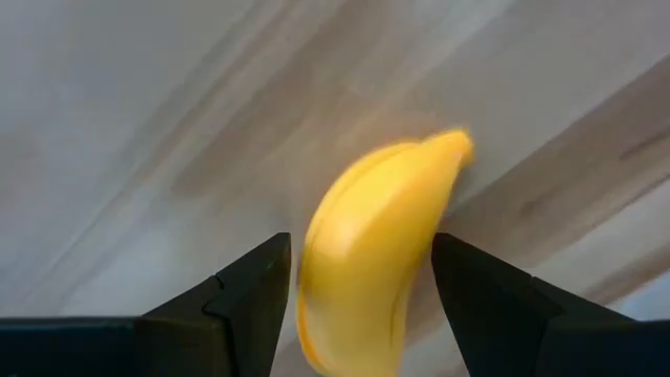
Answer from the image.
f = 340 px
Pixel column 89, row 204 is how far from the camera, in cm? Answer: ~10.2 centimeters.
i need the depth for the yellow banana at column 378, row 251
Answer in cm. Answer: ~9.7 centimeters.
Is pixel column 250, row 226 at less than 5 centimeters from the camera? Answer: No.
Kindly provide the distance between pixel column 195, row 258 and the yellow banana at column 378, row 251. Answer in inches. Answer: ~2.4 inches.
